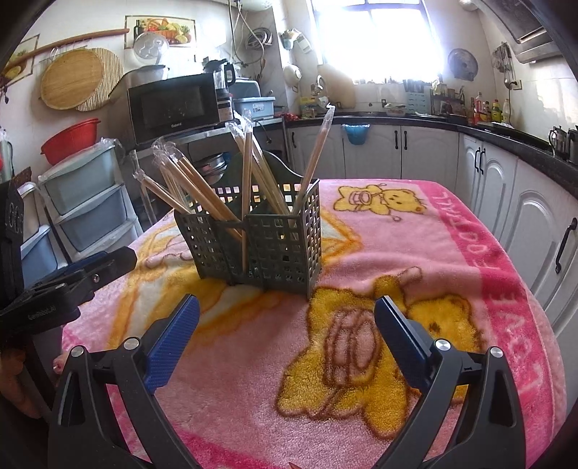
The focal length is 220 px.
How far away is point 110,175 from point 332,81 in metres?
1.867

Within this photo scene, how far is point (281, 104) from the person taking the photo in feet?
5.528

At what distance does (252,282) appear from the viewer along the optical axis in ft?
0.924

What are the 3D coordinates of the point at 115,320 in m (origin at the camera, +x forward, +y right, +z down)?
(0.242, -0.259, 0.126)

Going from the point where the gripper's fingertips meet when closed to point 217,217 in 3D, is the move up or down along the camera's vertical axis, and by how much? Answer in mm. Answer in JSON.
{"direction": "up", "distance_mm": 59}

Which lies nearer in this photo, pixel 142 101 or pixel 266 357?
pixel 266 357

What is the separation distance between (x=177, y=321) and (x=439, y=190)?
613 mm

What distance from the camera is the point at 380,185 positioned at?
551 millimetres

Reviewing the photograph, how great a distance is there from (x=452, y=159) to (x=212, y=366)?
157.7 centimetres

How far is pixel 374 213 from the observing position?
1.347 ft

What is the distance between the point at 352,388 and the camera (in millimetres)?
150

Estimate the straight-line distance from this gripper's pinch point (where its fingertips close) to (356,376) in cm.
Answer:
10.9

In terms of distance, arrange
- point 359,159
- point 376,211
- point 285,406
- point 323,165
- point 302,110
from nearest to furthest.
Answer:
point 285,406, point 376,211, point 359,159, point 323,165, point 302,110

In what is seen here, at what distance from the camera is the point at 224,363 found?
0.617 ft

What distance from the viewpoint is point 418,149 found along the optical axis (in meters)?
1.172

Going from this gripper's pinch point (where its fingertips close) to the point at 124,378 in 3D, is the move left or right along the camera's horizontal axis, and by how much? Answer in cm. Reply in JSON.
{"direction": "left", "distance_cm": 5.5}

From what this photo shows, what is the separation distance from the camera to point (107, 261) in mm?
112

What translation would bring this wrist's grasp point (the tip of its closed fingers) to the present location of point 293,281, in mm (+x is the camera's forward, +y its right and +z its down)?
(122, 7, 14)

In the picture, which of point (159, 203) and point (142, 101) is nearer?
point (142, 101)

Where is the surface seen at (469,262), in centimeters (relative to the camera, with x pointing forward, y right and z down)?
(24.2, 26.8, 3.7)

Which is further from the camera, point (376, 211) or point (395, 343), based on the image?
point (376, 211)

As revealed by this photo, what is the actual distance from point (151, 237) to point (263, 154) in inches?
15.38

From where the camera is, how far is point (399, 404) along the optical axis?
0.125m

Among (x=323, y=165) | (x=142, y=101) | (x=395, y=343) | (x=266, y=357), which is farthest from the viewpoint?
(x=323, y=165)

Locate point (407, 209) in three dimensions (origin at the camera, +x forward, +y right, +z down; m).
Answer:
(0.407, 0.248, -0.057)

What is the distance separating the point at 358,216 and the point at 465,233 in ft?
0.697

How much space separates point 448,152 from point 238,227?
146.7 centimetres
